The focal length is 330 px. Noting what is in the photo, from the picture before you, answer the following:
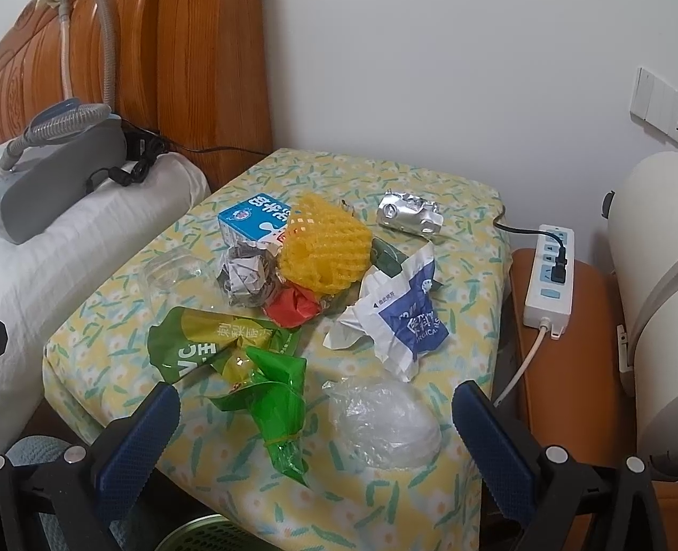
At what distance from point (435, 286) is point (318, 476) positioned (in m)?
0.201

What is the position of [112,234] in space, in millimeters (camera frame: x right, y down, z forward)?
(-280, -56, 337)

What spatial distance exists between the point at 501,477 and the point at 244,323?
219mm

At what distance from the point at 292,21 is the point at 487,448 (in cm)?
61.8

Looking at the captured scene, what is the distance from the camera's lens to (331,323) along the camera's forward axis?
27.9 centimetres

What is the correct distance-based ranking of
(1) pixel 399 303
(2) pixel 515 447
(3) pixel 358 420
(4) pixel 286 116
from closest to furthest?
1. (2) pixel 515 447
2. (3) pixel 358 420
3. (1) pixel 399 303
4. (4) pixel 286 116

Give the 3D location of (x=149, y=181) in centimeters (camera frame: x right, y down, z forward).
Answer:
(-26.5, -13.7, 39.8)

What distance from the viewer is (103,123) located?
370 mm

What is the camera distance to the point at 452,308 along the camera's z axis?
0.292m

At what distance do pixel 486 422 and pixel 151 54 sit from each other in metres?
0.625

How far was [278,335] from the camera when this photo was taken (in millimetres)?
254

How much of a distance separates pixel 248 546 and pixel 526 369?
54.0 centimetres

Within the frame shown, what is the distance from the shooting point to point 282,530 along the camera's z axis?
0.156 m

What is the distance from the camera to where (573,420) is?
0.240m

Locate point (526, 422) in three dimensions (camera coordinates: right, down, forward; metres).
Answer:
(0.192, 0.144, 0.270)

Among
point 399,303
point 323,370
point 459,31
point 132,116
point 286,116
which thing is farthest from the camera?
point 286,116

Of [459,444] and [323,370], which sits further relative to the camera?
[323,370]

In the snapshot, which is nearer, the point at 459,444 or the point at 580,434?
the point at 459,444

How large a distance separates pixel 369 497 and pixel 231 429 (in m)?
0.105

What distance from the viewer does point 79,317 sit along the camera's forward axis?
263 mm

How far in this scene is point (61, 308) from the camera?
0.267 meters

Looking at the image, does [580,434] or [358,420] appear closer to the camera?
[358,420]

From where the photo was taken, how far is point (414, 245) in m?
0.361
